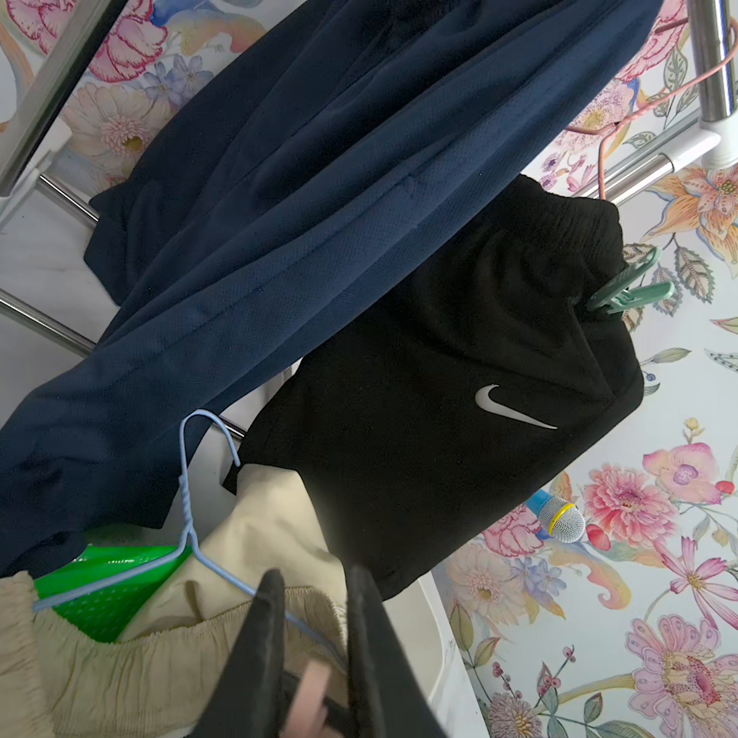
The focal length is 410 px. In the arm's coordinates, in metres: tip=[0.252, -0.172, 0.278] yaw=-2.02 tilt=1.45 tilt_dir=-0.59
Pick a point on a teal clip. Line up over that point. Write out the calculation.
Teal clip: at (616, 298)
Going straight down, the gripper lands at: (51, 706)
Gap right in the image ~ 0.189 m
Gap up in the image ~ 0.230 m
Image right, in the arm's axes = (cos(yaw), sin(yaw)) = (cos(-2.02), sin(-2.02)) = (-0.434, -0.901)
Image up, in the arm's axes = (-sin(yaw), cos(yaw)) = (0.901, -0.434)
Move = gap right * image right + gap up * image up = 0.189 * (-0.434, -0.901) + 0.230 * (0.901, -0.434) = (0.125, -0.270) m
New position = tip + move = (0.252, -0.172) + (0.125, -0.270) = (0.377, -0.442) m
Length of the move = sqrt(0.125**2 + (-0.270)**2) = 0.298 m
Lined up to begin with (within 0.02 m)? 0.298 >= 0.02, so no
